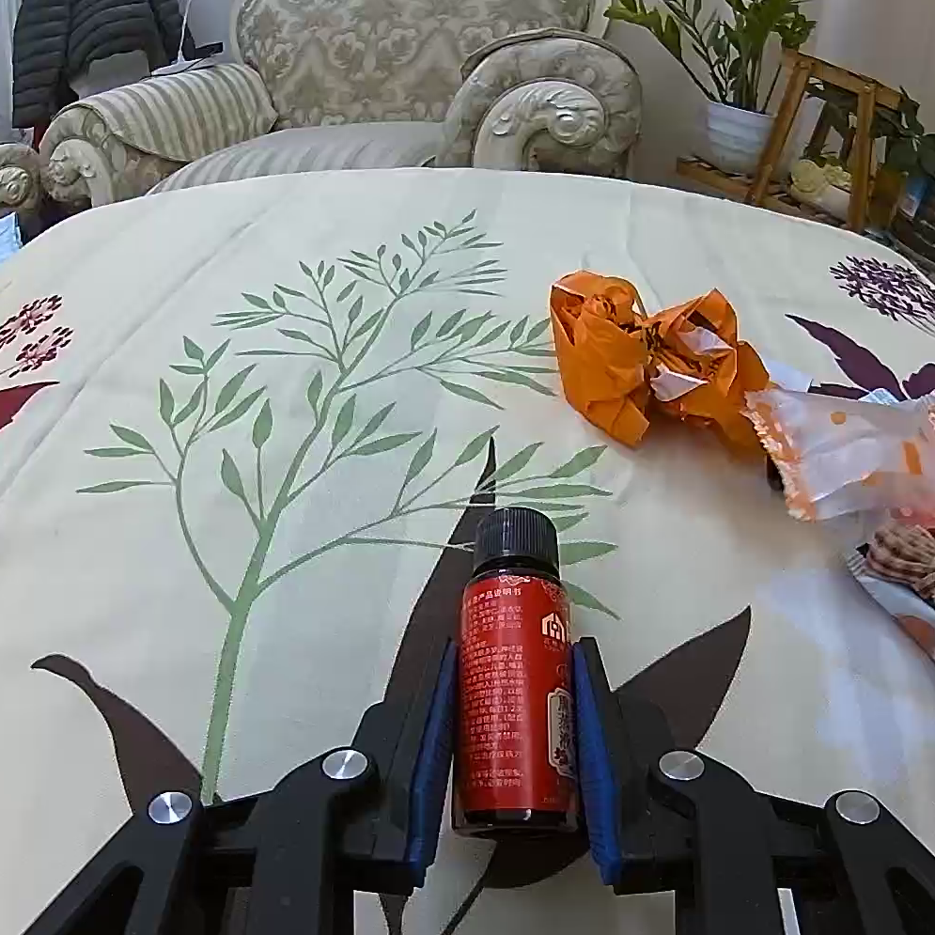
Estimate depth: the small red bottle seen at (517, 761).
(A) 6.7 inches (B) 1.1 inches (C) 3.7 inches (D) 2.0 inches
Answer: C
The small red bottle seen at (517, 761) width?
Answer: 0.8 inches.
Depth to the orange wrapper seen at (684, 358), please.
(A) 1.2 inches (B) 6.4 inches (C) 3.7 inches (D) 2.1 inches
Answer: B
